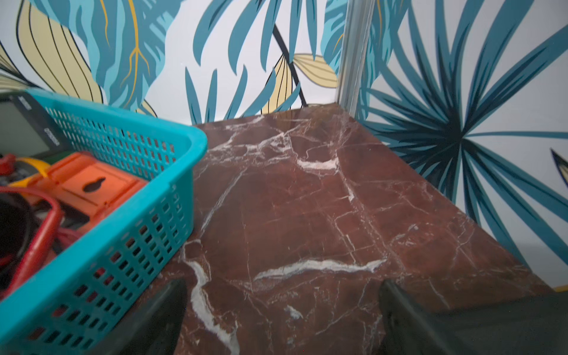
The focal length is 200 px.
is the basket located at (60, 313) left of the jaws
yes

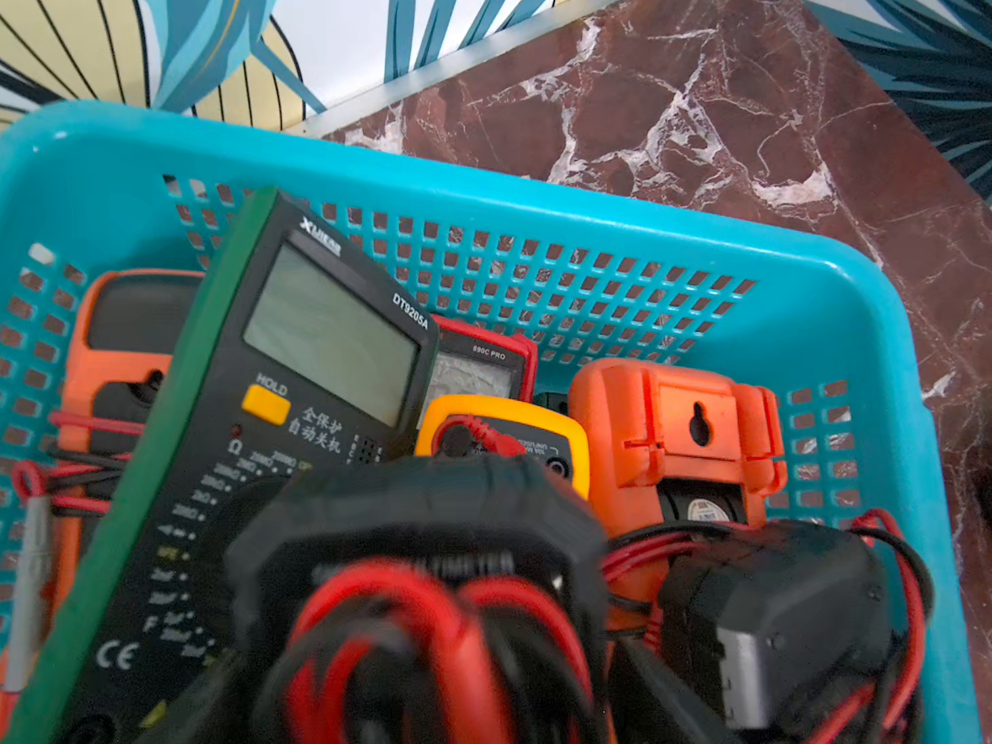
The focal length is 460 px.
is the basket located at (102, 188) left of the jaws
yes

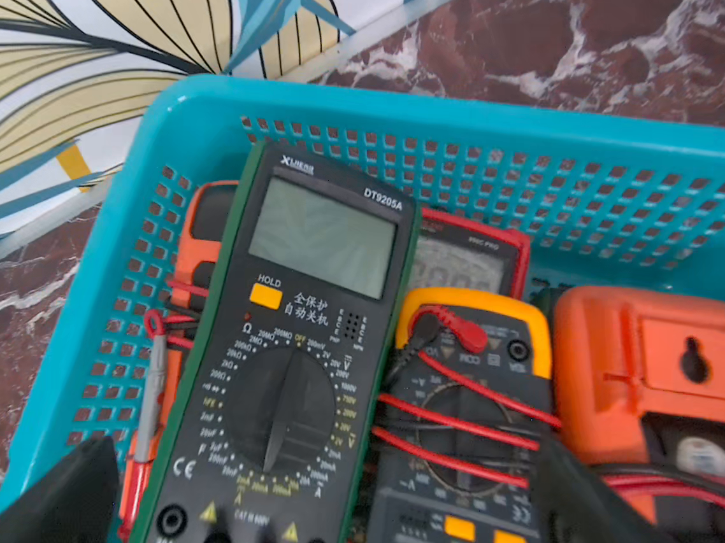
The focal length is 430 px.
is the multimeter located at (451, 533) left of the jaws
no

